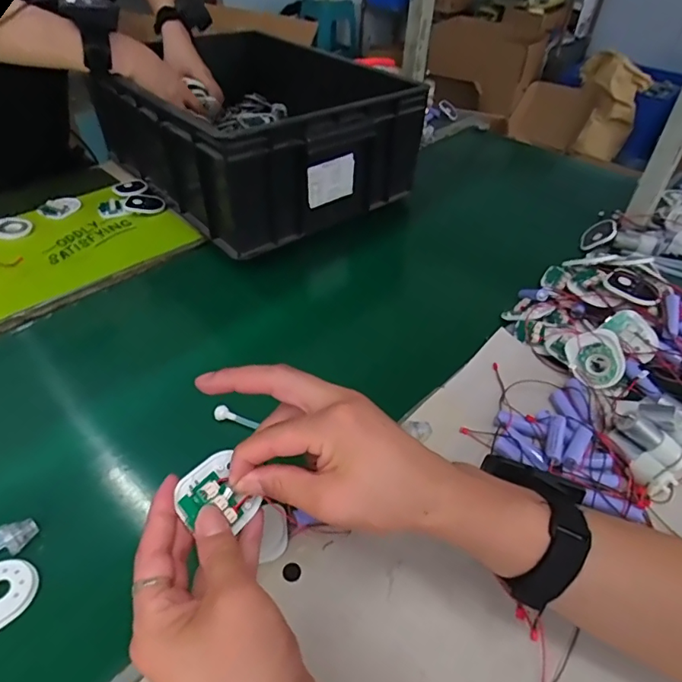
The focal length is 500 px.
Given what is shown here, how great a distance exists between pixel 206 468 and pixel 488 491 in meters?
0.176

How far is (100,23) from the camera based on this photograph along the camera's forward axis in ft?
2.265

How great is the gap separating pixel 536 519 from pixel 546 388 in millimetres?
236

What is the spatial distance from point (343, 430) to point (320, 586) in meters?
0.160

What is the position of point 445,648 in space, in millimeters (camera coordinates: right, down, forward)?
(73, 216, 350)

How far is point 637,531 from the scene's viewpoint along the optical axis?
0.317 m

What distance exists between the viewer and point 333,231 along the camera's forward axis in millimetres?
792

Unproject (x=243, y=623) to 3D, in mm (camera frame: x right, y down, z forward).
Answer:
(-47, 135, 238)

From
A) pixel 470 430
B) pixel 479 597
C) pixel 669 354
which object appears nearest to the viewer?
pixel 479 597

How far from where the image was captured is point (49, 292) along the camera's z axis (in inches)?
24.95

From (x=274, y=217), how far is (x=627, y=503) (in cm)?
51.9

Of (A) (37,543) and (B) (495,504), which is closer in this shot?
(B) (495,504)

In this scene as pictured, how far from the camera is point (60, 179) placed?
1.056 m

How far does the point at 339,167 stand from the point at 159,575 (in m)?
0.586

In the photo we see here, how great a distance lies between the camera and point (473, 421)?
1.604ft

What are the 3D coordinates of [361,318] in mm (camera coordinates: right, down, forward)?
(38, -41, 911)

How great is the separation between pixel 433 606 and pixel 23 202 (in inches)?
44.47

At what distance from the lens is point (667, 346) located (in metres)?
0.532

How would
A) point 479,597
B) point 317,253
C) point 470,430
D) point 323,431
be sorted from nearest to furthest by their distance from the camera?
point 323,431 < point 479,597 < point 470,430 < point 317,253

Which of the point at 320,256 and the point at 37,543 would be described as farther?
the point at 320,256

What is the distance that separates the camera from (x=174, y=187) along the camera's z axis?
770 mm

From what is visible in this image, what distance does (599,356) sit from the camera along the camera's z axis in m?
0.513
